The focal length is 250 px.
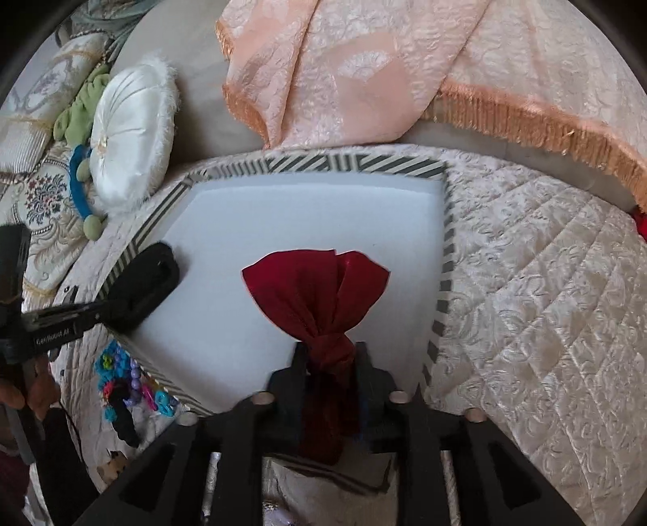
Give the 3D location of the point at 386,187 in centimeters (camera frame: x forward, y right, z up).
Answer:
(21.3, 5.6, 9.3)

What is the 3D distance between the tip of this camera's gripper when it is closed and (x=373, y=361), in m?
0.028

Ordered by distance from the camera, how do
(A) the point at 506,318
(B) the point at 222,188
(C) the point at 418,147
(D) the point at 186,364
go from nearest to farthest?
1. (A) the point at 506,318
2. (D) the point at 186,364
3. (C) the point at 418,147
4. (B) the point at 222,188

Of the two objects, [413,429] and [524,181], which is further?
[524,181]

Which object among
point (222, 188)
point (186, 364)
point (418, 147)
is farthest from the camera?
point (222, 188)

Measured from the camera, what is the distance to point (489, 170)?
21.1cm

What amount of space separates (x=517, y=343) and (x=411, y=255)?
9.7cm

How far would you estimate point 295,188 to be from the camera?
247 millimetres

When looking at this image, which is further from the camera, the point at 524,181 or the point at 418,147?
the point at 418,147

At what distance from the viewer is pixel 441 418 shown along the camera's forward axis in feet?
0.223

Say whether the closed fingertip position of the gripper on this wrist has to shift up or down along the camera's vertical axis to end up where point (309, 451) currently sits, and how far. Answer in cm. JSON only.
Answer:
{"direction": "down", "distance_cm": 4.3}

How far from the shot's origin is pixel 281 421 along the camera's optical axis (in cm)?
7.1

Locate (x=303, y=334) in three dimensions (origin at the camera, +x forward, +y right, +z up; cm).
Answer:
(10.7, -1.0, -2.0)

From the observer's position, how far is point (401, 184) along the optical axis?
0.673ft

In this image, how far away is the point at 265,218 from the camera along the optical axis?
232 millimetres

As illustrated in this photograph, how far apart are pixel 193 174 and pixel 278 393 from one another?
0.329 m

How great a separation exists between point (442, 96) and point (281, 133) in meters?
0.239

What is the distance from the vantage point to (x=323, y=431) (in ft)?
0.343

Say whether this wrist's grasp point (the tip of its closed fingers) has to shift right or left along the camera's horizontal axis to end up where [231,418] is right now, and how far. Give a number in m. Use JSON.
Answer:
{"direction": "left", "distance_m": 0.030}

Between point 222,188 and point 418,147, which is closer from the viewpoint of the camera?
point 418,147

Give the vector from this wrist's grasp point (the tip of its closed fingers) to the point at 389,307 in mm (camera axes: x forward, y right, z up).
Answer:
(24, 39, 24)

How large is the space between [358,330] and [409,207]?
117mm

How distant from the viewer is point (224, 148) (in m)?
0.440

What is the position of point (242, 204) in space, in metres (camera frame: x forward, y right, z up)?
(0.259, -0.093, 0.093)

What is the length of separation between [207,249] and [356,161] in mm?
167

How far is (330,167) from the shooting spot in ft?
0.718

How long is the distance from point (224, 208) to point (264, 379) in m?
0.208
